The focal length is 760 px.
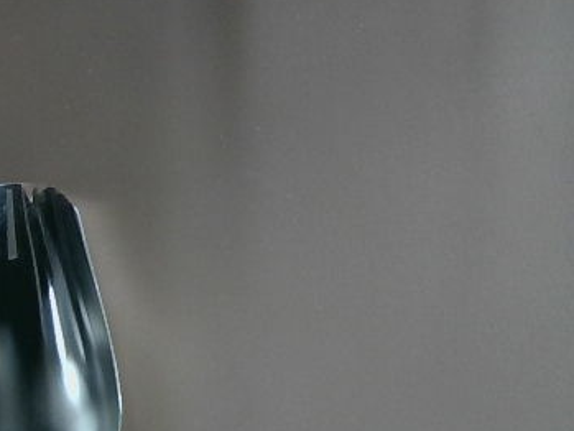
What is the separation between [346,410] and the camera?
34.9 centimetres

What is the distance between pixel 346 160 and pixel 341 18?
0.210ft

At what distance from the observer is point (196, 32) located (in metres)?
0.341

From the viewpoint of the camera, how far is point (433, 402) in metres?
0.351

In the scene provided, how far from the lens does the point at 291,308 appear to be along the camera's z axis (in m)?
0.347

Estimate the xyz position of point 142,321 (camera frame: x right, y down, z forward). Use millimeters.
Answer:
(-66, 48, 345)

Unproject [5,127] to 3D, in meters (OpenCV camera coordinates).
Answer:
(-0.127, -0.040, 0.338)

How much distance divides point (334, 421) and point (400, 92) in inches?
6.02

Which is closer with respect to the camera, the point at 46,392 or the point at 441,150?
the point at 46,392

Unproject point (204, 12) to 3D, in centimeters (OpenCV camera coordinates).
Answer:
(-3.7, -9.2, 34.1)

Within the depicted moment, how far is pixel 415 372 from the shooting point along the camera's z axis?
0.350m

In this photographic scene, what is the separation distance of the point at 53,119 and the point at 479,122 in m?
0.193

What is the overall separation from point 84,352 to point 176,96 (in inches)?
4.71

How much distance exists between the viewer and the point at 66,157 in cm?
34.0

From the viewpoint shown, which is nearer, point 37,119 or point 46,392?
point 46,392

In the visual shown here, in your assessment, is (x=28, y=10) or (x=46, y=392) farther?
(x=28, y=10)

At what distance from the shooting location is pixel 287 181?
345 mm

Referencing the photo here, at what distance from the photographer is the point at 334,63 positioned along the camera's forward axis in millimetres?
345

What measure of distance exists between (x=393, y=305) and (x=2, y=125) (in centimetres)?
19.5

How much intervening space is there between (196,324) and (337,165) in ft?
0.318

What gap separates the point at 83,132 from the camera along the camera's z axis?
0.340m
